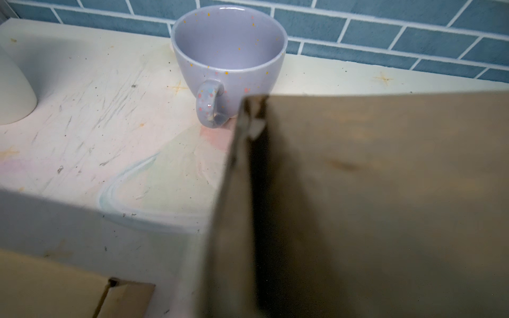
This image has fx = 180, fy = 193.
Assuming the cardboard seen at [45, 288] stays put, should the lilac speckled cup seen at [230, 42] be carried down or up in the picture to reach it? down
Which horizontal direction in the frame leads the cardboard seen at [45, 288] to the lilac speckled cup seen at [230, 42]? right
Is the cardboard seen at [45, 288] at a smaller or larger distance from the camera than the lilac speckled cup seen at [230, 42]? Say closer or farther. closer
